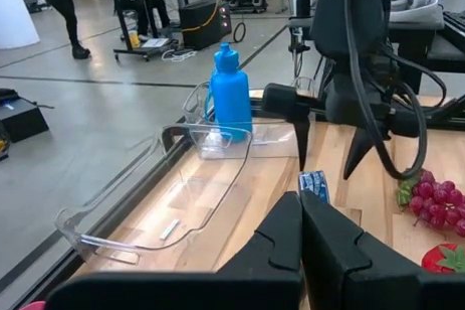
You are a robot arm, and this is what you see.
Is the red strawberry at (446, 259) right of the claw? Answer yes or no.
Yes.
Looking at the photo, should the gripper move up or down to increase its distance from the red strawberry at (446, 259)?
Up.
